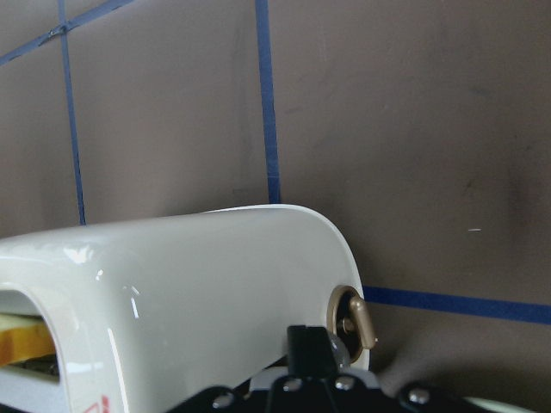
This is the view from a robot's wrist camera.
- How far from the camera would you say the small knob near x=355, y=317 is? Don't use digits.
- Twenty-one centimetres.
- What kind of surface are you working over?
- A brown surface marked with blue tape
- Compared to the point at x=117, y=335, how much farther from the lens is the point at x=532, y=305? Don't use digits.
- Eight centimetres.
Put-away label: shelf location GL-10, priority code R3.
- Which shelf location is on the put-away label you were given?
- The shelf location on the label is GL-10.
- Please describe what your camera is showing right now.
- I see a shiny white, rounded object with a bronze-colored lever on its end and something yellow in an opening, on a brown surface with strips of blue tape, with part of my dark gripper at the bottom.
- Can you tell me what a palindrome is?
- A palindrome is a word or phrase that reads the same forwards and backwards, such as "level".
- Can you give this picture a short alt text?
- A glossy white appliance with a bronze-colored lever sits on a brown surface crossed by blue tape.
